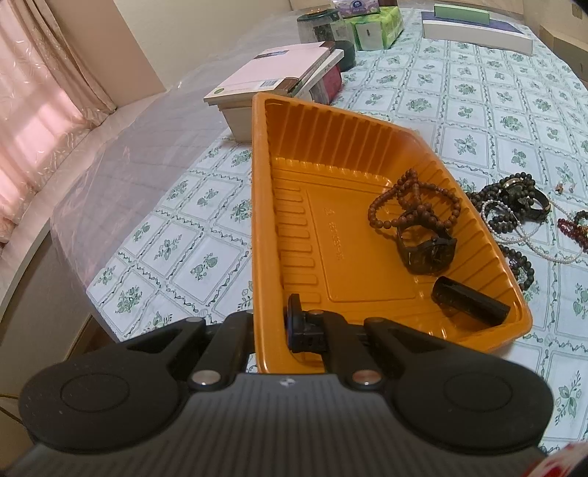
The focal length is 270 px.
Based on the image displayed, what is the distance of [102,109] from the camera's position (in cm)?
130.7

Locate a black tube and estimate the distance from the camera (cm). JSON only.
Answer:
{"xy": [470, 300], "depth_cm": 18.1}

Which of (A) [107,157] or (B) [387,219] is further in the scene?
(A) [107,157]

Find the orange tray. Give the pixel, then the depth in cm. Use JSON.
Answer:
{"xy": [257, 205], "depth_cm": 15.2}

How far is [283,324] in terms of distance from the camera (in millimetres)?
110

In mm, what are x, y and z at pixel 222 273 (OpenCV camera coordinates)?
(-78, 47, 316)

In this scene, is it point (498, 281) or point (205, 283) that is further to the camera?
point (205, 283)

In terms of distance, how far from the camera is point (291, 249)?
0.710 ft

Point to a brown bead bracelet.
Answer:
(411, 200)

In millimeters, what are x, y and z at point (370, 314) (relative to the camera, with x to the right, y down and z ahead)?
(63, 62, 196)

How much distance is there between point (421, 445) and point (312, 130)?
291 mm

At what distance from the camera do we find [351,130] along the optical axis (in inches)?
11.37

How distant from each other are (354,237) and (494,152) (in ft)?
0.871

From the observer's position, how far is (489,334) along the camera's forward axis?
132 millimetres

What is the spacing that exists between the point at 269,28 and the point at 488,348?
1552 millimetres

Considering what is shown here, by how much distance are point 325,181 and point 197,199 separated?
228 mm

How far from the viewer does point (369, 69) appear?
52.8cm

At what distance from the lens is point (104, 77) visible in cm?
115.8

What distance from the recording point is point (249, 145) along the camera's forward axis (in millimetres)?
475

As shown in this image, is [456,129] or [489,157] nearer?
[489,157]

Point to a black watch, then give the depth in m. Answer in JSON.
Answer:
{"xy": [428, 247], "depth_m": 0.213}
